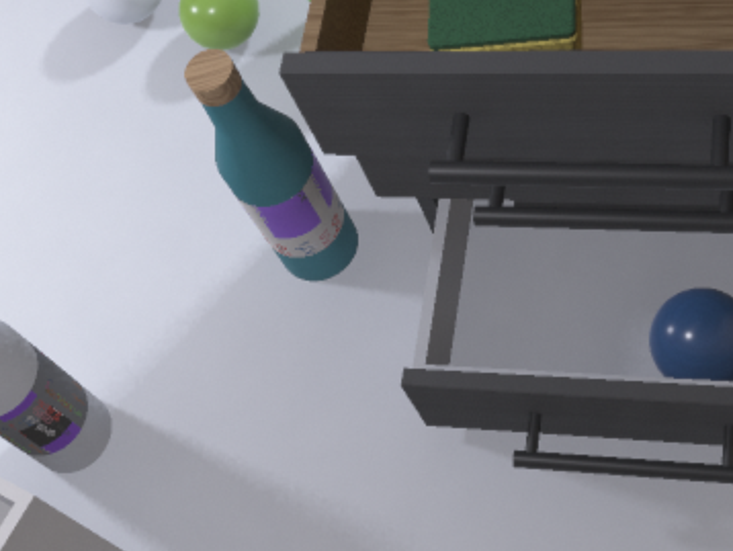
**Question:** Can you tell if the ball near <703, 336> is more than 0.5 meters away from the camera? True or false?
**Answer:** True.

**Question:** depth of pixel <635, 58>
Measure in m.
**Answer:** Roughly 0.59 meters from the viewpoint.

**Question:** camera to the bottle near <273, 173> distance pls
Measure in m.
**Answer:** That's 0.87 meters.

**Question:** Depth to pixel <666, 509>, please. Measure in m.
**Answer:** Depth: 0.86 meters.

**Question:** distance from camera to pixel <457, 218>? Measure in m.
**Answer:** Approximately 0.93 meters.

